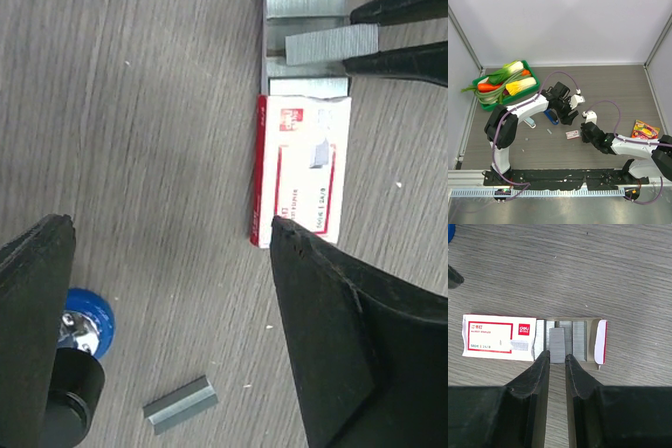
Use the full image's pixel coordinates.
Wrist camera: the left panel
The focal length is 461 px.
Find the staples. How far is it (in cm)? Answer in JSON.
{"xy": [181, 404], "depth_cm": 23.1}
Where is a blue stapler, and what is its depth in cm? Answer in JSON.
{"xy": [88, 323], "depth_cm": 20.3}
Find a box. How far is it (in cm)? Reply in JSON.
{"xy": [302, 180], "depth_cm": 20.2}
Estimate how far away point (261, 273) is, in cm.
22.2
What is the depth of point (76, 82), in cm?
18.8
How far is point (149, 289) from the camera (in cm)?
21.4
